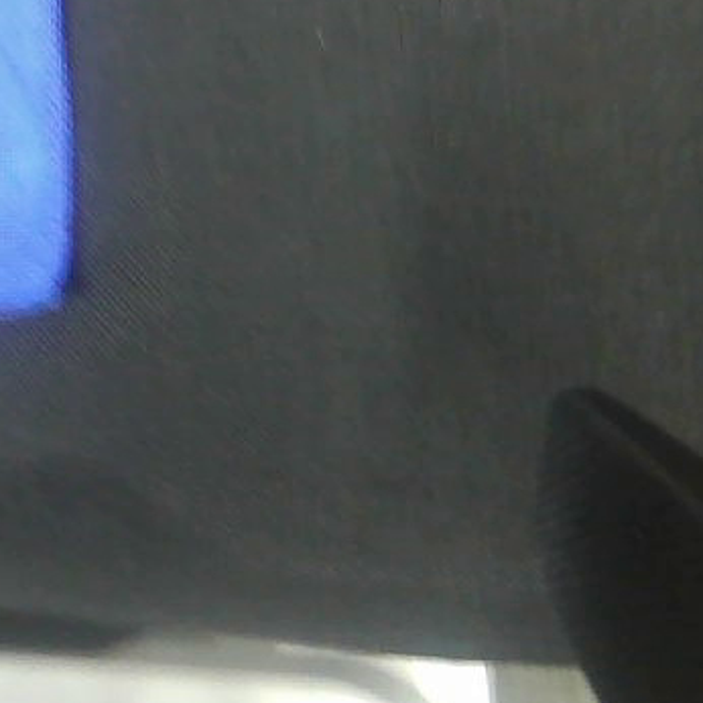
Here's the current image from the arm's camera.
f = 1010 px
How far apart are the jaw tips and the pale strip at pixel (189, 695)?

19 cm.

